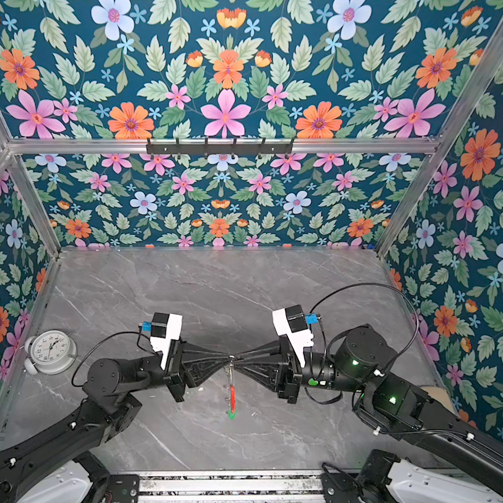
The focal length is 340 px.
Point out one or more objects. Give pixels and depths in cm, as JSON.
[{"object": "aluminium front rail", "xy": [275, 493], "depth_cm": 76.3}, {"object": "white alarm clock", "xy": [47, 352], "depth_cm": 92.7}]
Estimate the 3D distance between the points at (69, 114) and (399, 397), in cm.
96.0
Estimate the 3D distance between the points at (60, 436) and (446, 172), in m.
1.131
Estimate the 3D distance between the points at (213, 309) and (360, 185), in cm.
59.8
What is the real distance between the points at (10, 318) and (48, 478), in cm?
57.6
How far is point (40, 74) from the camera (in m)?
0.817
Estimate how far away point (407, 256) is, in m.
1.128
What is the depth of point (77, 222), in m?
1.180
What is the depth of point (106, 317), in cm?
105.3
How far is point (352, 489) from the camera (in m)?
0.752
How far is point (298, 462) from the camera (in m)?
0.801
